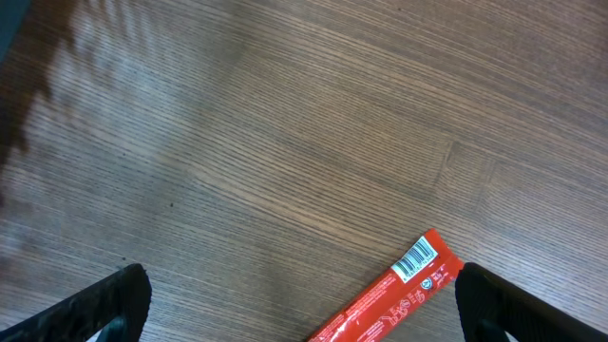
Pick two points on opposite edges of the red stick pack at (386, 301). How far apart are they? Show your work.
Real size ≈ 3.0 cm
Edge pixels: (372, 285), (402, 319)
Size in the image = √((402 − 372)² + (319 − 285)²) = 45 px
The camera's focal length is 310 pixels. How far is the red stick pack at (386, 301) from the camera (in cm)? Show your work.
Depth = focal length × real size ÷ size in the image = 310 × 3.0 ÷ 45 = 20.7 cm
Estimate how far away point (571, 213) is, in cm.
23.4
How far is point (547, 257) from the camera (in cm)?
23.0
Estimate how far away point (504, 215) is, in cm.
22.8
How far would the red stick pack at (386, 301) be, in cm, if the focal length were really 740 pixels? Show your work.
Depth = focal length × real size ÷ size in the image = 740 × 3.0 ÷ 45 = 49.3 cm
